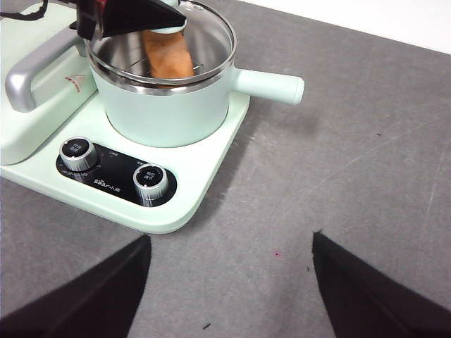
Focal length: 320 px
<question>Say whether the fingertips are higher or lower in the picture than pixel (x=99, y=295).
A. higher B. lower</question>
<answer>A</answer>
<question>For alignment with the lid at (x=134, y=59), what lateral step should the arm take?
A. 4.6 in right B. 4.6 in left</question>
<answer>B</answer>
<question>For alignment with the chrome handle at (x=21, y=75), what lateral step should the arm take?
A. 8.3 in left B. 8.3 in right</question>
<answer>A</answer>
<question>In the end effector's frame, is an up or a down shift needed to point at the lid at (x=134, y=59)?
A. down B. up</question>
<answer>B</answer>
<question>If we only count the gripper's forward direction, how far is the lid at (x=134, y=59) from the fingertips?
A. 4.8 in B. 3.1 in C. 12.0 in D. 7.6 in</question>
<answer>C</answer>
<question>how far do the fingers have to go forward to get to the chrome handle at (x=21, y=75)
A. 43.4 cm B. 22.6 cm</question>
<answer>B</answer>
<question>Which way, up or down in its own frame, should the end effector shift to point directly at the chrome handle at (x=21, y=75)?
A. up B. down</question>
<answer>A</answer>
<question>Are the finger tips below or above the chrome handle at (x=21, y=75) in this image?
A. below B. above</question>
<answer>A</answer>
